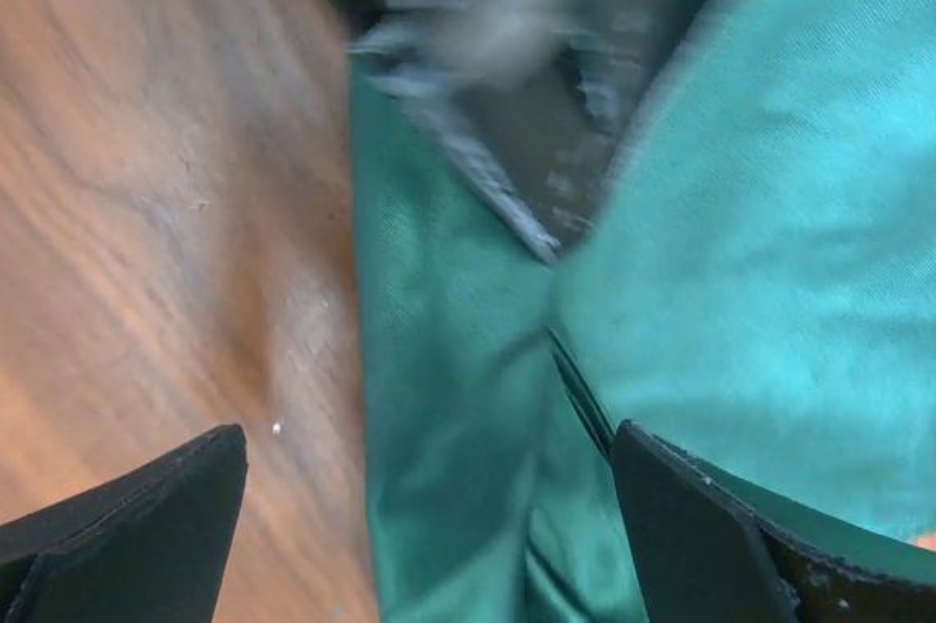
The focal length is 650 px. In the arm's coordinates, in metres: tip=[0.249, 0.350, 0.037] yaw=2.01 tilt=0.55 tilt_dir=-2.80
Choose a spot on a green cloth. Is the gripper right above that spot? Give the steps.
Green cloth: pixel (745, 309)
Spot straight below the gripper: (422, 400)
Gap right in the picture ~ 0.083 m
Gap up in the picture ~ 0.024 m
Picture right, in the arm's axes = (cos(yaw), sin(yaw)) = (cos(2.01), sin(2.01)) = (-0.425, 0.905)
Picture up, in the arm's axes = (-sin(yaw), cos(yaw)) = (-0.905, -0.425)
Move = gap right * picture right + gap up * picture up = 0.083 * (-0.425, 0.905) + 0.024 * (-0.905, -0.425) = (-0.057, 0.065) m
Target = tip + move = (0.249, 0.350) + (-0.057, 0.065) = (0.192, 0.415) m
Distance to move = sqrt((-0.057)**2 + 0.065**2) = 0.086 m
Lined up (within 0.02 m)? 0.086 >= 0.02, so no
